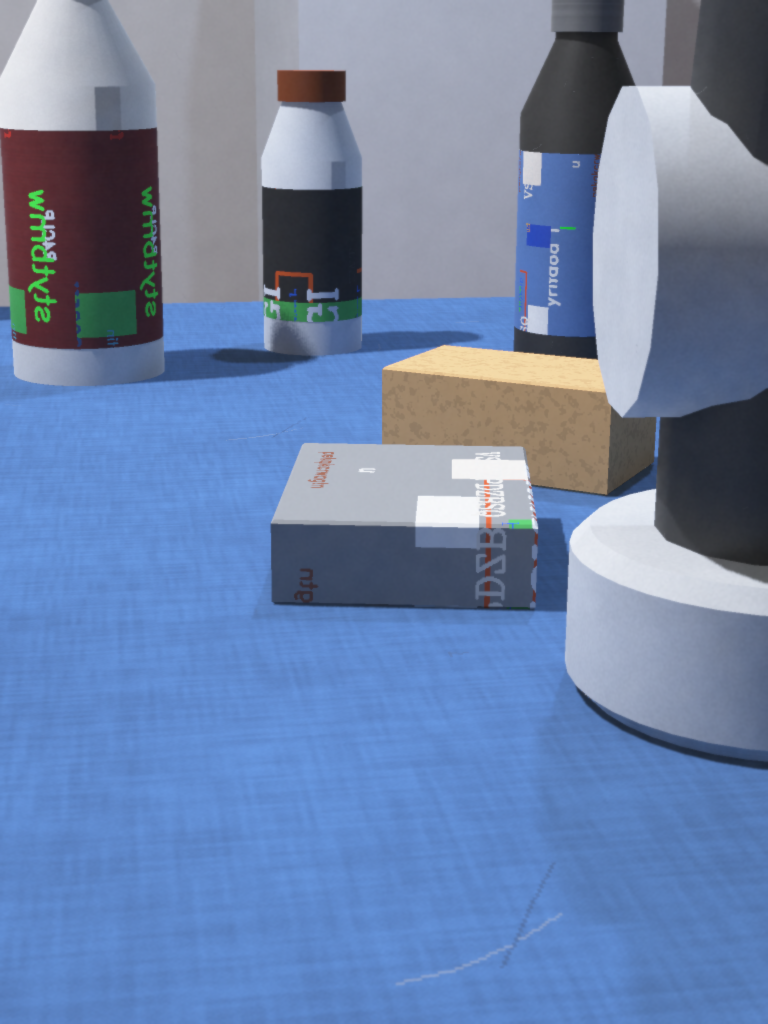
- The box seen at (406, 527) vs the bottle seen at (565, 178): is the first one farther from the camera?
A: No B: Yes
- A
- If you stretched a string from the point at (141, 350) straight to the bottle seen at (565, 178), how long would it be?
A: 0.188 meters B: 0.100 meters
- A
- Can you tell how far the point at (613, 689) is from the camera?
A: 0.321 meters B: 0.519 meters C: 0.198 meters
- A
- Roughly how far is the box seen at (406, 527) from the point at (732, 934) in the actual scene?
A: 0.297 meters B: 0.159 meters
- B
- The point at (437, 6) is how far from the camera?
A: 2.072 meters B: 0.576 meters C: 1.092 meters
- A
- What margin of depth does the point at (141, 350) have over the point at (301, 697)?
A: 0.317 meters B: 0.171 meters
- A
